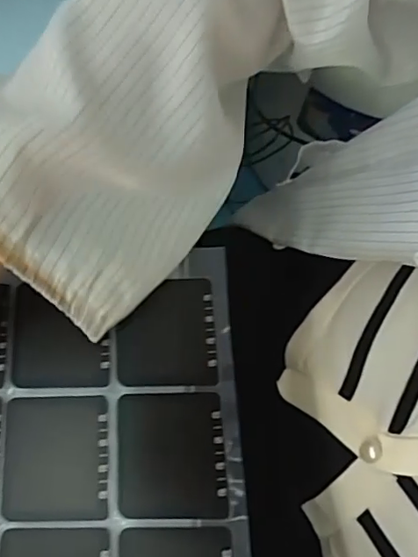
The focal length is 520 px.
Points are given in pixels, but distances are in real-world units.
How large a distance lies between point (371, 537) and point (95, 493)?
177 mm

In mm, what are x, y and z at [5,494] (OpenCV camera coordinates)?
(-94, 100, 223)

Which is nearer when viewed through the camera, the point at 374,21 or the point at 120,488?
the point at 120,488

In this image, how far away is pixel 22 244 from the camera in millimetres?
209

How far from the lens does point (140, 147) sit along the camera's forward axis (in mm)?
235

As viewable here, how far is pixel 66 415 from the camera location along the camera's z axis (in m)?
0.240

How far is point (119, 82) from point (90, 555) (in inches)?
8.27

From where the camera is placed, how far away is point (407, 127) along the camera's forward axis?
311mm

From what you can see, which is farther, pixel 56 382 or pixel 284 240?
pixel 284 240

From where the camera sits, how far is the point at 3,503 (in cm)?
22.2

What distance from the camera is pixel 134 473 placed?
235 mm

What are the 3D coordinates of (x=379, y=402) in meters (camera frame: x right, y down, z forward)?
(0.096, 0.075, 0.330)

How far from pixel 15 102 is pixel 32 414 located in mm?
144

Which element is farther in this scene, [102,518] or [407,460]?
[407,460]

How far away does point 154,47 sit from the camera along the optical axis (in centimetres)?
23.2

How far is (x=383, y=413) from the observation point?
32.6 cm

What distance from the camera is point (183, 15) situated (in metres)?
0.233

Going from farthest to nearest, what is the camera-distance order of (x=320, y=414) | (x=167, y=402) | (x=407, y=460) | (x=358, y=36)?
(x=320, y=414)
(x=407, y=460)
(x=358, y=36)
(x=167, y=402)

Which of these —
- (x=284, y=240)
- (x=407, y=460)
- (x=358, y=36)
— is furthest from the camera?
(x=284, y=240)

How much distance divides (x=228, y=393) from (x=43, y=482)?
0.097m

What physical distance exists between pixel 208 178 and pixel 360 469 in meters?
0.191

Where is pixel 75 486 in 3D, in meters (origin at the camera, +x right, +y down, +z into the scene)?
(-0.062, 0.096, 0.228)
